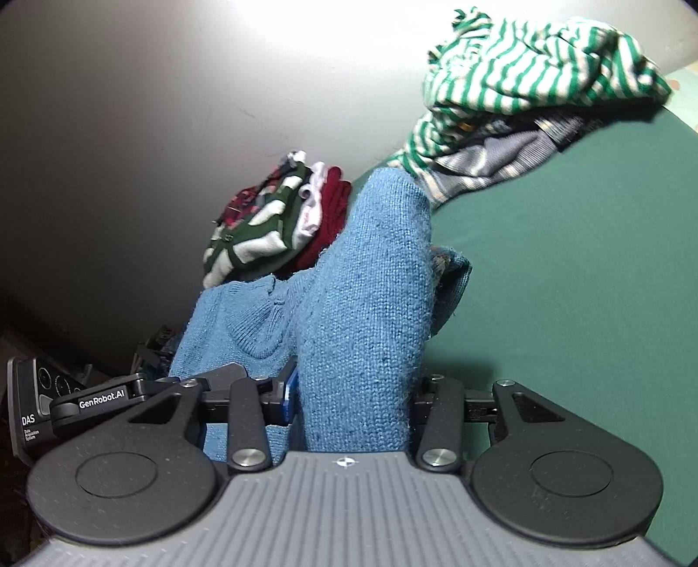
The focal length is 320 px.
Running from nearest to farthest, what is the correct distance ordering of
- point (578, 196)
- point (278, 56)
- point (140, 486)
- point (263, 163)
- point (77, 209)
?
point (140, 486) < point (578, 196) < point (278, 56) < point (263, 163) < point (77, 209)

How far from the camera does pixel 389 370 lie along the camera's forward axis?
91 mm

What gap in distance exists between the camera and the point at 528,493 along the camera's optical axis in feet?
0.138

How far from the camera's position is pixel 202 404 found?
0.083 meters

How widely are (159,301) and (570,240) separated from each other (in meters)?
1.124

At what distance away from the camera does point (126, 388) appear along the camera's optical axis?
14.1 cm

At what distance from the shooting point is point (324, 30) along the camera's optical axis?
389mm

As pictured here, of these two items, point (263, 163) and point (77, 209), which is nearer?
point (263, 163)

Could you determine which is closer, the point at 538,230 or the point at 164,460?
the point at 164,460

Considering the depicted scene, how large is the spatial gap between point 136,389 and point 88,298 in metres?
1.314

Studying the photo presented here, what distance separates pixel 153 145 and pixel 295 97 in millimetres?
331

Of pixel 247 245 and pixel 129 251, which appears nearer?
pixel 247 245

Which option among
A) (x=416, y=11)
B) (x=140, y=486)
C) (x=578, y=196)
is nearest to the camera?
(x=140, y=486)

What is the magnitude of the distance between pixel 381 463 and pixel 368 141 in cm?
55.1

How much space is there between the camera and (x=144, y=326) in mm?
1125

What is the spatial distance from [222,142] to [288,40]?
0.237 meters

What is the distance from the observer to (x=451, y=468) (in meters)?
0.054

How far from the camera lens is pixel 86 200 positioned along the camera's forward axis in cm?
67.5

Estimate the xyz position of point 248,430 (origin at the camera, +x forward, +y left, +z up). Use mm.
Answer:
(66, 22, -34)

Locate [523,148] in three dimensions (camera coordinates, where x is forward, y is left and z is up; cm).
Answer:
(28.2, -18.6, 14.0)

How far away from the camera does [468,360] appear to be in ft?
0.750

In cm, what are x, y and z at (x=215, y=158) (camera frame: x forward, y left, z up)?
(57.8, 26.0, 24.8)

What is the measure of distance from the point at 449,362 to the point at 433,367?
0.048 ft
